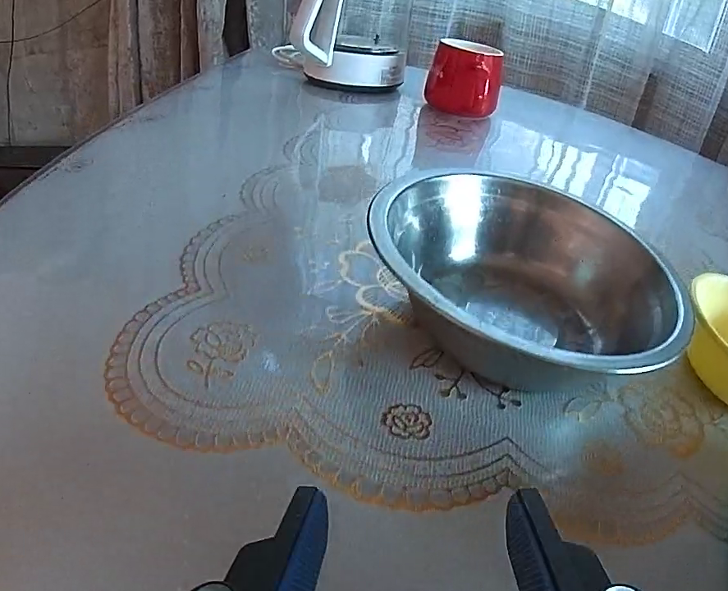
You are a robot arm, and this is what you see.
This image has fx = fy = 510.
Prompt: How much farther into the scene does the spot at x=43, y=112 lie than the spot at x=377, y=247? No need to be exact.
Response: It's 1046 millimetres deeper.

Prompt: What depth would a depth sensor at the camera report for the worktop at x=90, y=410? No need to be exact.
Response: Around 200 millimetres.

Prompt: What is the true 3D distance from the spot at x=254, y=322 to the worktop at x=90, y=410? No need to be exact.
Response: I'd say 95 millimetres.

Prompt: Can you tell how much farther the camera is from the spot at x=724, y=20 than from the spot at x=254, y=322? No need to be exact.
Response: Close to 527 millimetres.

